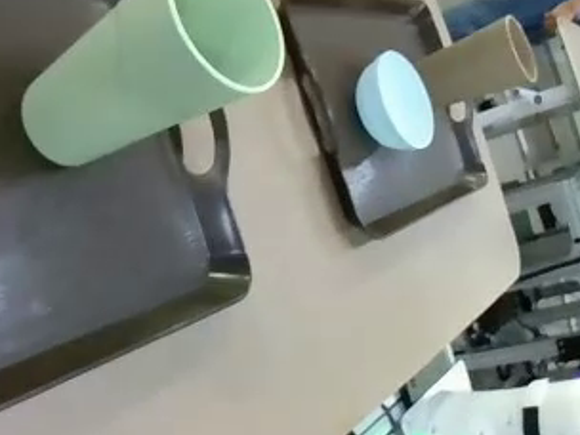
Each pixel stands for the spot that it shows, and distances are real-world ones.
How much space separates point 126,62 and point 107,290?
185mm

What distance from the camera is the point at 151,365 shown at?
517 millimetres

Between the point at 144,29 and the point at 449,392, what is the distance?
0.816m

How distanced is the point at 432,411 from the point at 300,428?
0.402m

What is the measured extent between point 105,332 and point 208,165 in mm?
211

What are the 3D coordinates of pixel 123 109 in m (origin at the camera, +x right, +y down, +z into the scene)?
(-0.099, -0.065, 0.401)

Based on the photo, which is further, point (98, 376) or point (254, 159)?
point (254, 159)

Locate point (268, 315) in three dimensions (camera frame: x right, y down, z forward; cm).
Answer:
(-2.1, 9.6, 67.2)

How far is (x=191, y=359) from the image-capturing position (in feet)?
1.828

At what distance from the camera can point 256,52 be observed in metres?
0.416

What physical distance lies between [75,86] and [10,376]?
0.183 m

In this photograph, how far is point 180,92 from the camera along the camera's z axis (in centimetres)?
37.5

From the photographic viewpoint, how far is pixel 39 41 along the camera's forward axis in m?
0.481

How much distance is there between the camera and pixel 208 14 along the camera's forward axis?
16.51 inches

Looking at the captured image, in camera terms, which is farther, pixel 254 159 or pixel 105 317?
pixel 254 159

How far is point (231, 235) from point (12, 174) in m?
0.215

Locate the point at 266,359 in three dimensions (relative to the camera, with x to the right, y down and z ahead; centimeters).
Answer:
(-2.3, 13.5, 65.1)

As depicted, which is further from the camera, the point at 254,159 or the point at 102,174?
the point at 254,159

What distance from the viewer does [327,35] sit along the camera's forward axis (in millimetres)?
831

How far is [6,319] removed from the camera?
408 mm

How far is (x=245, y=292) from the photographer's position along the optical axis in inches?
23.08
